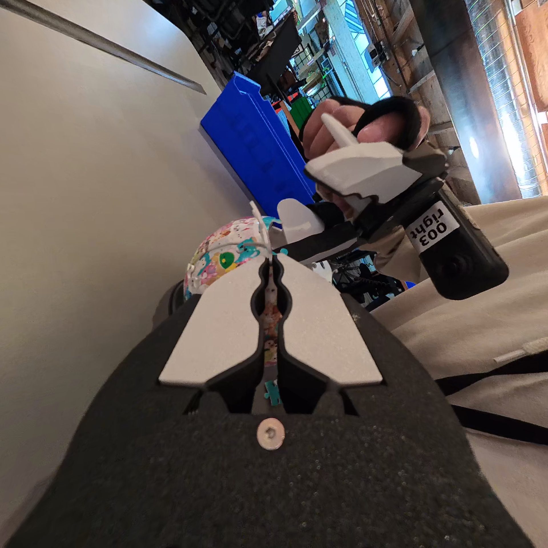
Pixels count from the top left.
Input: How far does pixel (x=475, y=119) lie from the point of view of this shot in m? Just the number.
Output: 3.21
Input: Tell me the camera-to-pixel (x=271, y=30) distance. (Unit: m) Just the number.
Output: 3.15
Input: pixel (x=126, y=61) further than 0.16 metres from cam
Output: yes
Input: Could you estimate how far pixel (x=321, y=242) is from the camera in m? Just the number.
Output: 0.18
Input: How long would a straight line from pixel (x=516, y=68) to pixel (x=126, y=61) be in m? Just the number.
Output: 4.13
